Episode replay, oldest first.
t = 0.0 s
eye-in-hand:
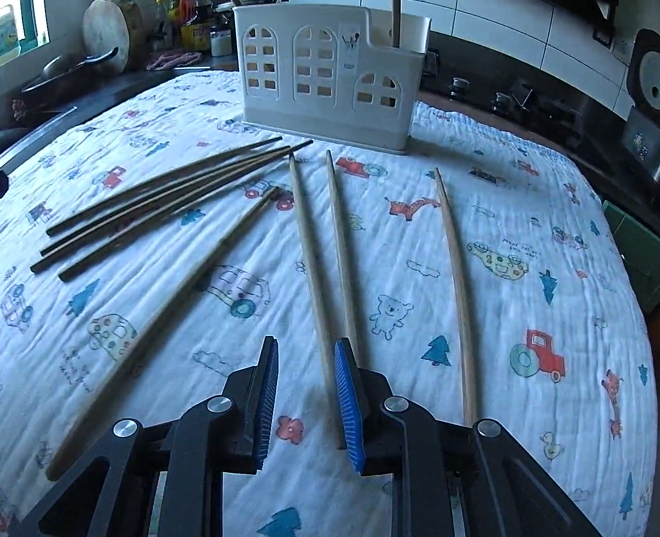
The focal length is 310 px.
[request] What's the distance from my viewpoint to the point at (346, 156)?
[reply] Roughly 278mm.
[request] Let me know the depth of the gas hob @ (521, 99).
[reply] About 628mm.
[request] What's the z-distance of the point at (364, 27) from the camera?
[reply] Somewhere near 207mm.
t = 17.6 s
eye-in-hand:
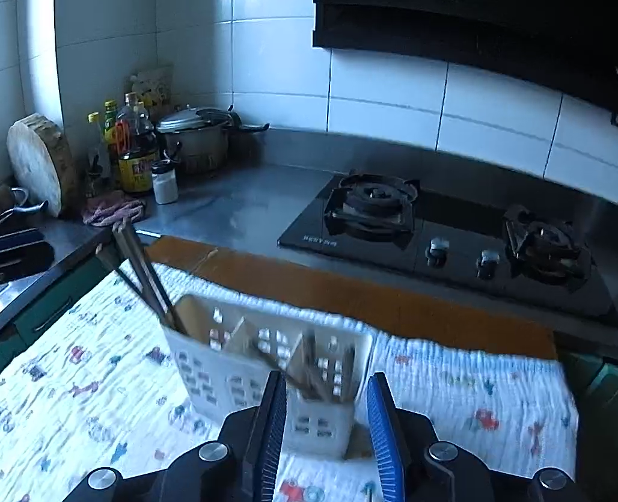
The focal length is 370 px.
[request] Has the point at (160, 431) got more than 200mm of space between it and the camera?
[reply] Yes
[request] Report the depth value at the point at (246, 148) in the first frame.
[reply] Depth: 268mm.
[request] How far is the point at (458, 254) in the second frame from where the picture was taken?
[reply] That's 743mm.
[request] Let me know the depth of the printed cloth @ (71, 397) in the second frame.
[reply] It's 390mm away.
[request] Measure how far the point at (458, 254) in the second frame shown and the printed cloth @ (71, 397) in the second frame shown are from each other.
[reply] Looks like 748mm.
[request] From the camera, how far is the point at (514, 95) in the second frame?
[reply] 830mm.
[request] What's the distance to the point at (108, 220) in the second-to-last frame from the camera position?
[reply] It's about 191mm away.
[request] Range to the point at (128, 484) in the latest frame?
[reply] Its depth is about 63mm.
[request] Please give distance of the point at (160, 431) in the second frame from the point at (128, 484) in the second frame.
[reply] Straight line: 367mm.
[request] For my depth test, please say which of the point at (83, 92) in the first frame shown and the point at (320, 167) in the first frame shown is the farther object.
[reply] The point at (83, 92) in the first frame shown, I'd say.
